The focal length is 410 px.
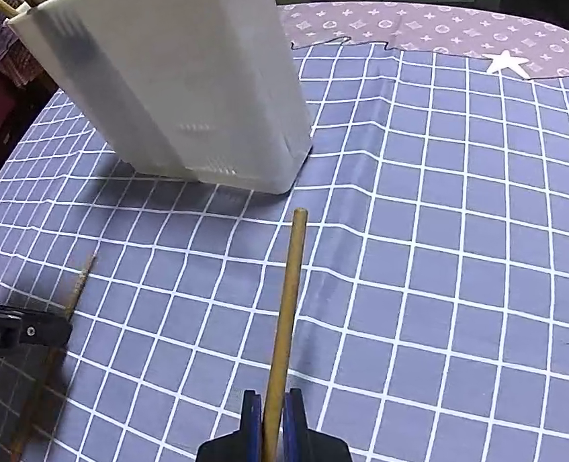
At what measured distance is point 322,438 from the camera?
89 millimetres

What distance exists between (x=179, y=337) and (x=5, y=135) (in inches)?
56.21

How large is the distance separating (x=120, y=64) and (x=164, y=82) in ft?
0.085

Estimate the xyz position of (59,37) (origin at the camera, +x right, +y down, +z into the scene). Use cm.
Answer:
(-11.3, -10.6, 17.6)

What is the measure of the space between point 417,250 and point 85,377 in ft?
0.676

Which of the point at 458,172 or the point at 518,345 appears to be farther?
the point at 458,172

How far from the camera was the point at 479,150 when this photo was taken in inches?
9.36

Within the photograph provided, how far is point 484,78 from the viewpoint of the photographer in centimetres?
27.4

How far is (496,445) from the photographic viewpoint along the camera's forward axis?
0.148 m

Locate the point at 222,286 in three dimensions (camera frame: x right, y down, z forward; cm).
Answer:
(-3.5, 3.1, 22.9)

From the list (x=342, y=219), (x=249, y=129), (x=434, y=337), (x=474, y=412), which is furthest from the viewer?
(x=342, y=219)

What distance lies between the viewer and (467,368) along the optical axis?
0.172m

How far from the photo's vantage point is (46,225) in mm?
306

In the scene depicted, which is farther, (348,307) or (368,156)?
(368,156)

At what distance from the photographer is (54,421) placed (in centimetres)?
20.7

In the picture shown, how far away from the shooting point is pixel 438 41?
1.015ft

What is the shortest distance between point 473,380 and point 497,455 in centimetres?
3.7
